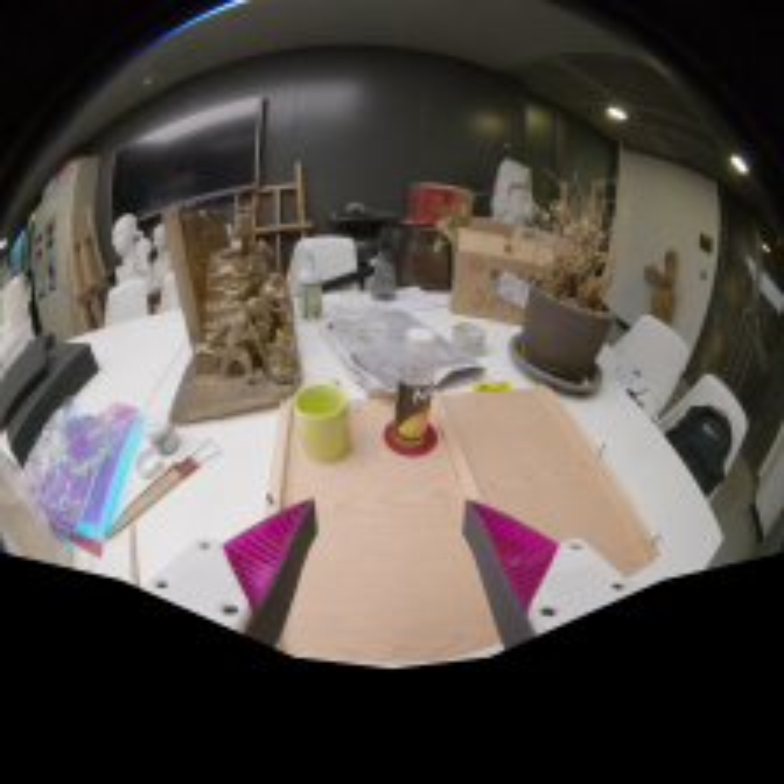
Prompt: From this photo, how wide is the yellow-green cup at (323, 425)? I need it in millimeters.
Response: Approximately 74 mm.

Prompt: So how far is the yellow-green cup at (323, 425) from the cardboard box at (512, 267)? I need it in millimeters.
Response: approx 739 mm

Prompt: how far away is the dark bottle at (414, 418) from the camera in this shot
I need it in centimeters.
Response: Depth: 45.6 cm.

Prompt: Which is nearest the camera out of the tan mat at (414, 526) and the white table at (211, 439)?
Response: The tan mat, by the look of it.

